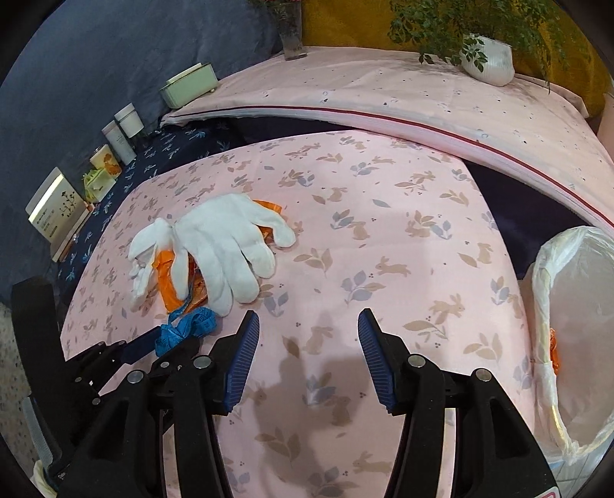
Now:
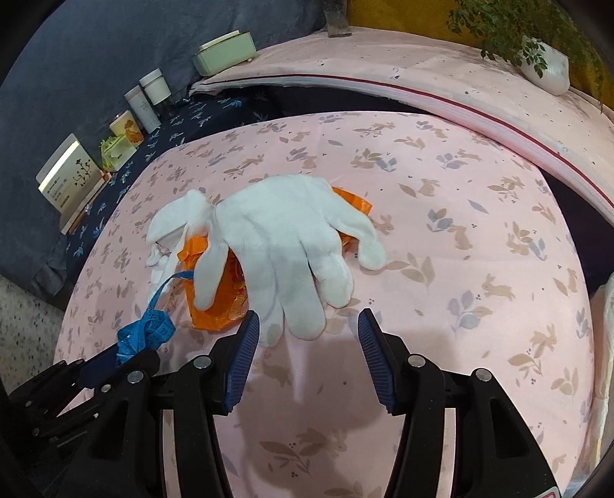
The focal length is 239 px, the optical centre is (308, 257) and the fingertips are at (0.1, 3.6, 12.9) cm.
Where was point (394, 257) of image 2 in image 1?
[300, 252]
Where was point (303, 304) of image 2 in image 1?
[242, 280]
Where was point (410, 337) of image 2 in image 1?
[309, 309]
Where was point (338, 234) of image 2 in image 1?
[258, 227]
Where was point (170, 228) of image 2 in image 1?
[145, 246]
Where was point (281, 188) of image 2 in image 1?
[216, 204]
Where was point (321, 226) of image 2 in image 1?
[246, 225]
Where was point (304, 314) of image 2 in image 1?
[243, 286]
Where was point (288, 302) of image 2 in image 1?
[232, 281]
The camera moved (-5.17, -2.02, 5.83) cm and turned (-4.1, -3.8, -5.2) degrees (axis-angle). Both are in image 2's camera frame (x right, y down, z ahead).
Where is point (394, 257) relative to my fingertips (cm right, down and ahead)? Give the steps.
Same point in image 1: (300, 252)
Lens distortion: small
Corrected for the turn = (300, 252) rotated by (4.1, 3.8, 5.2) degrees = (317, 235)
Shift in x = 317 - 394 = -77 px
Pixels from centre = 317 - 308 = 9 px
Depth = (focal length × move right - pixels from centre × move ahead) / shift = (239 × (-5.17) - 9 × 5.83) / (-77) = (-1235.63 - 52.47) / (-77) = -1288.1 / (-77) = 16.7 cm
Right of the camera ≈ 6.3 cm
Down from the camera ≈ 0.0 cm
Offset = (right, down, depth) - fingertips = (6.3, 0.0, 16.7) - (0.1, 3.6, 12.9) = (6.2, -3.6, 3.8) cm
Between the fingers? no
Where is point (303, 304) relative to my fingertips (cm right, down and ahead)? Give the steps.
Same point in image 1: (242, 280)
Lens distortion: too large to triangulate
Depth ≈ 14.5 cm
Right of the camera = (x - centre x) × depth / focal length = (303 - 308) × 14.5 / 239 = -0.3 cm
Down from the camera = (y - centre y) × depth / focal length = (304 - 257) × 14.5 / 239 = 2.9 cm
Offset = (right, down, depth) - fingertips = (-0.3, 2.9, 14.5) - (0.1, 3.6, 12.9) = (-0.4, -0.7, 1.6) cm
Between the fingers? no
